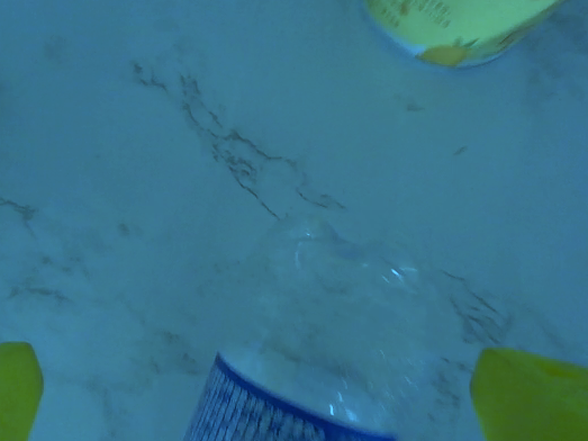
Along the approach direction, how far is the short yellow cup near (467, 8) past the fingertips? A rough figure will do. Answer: The short yellow cup near (467, 8): 91 mm.
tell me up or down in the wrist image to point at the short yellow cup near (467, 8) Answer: Up in the wrist-cam view.
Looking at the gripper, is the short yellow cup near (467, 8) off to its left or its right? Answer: Right, that's it.
